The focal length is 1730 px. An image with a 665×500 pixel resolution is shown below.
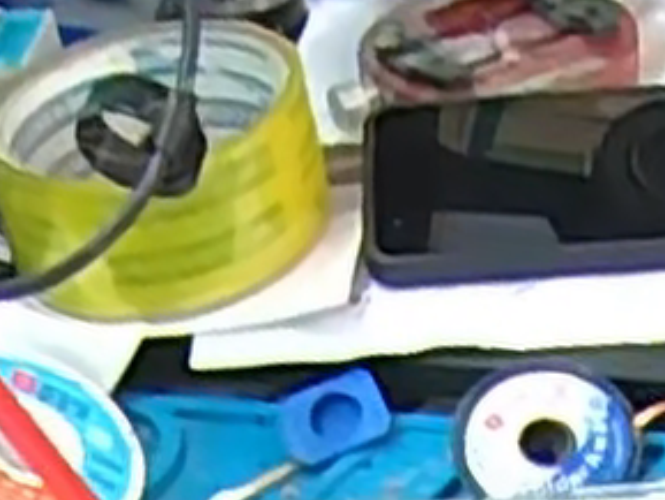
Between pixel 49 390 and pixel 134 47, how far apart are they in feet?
0.428

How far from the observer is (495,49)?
21.25 inches

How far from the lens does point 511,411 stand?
1.405 ft

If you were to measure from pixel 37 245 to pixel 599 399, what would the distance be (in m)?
0.150

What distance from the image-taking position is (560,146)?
0.650 metres

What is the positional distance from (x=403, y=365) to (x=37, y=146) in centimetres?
12.2

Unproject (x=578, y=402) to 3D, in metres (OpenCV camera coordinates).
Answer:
(0.062, 0.038, 0.430)

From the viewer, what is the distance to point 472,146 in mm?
656

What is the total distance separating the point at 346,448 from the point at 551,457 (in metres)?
0.052

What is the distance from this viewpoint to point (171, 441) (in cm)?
45.5

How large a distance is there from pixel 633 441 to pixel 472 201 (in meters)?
0.254

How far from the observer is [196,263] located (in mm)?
453

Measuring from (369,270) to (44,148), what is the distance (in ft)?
0.320

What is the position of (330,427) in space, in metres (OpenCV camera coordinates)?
(-0.001, 0.045, 0.444)

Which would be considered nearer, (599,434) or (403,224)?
(599,434)

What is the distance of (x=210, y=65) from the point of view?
1.649 feet

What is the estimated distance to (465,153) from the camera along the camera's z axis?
65.9cm

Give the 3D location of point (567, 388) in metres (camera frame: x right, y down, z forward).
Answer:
(0.059, 0.035, 0.430)

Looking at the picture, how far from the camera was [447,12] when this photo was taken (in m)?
0.565
